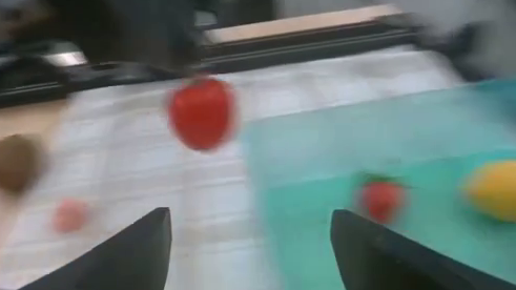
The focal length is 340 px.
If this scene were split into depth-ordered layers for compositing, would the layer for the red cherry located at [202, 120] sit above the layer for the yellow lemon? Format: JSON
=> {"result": "yes"}
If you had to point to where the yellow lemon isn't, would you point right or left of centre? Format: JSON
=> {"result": "left"}
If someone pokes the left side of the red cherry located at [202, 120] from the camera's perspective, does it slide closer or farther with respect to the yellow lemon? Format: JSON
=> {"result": "closer"}
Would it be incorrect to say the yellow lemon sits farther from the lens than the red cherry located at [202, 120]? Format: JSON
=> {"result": "no"}
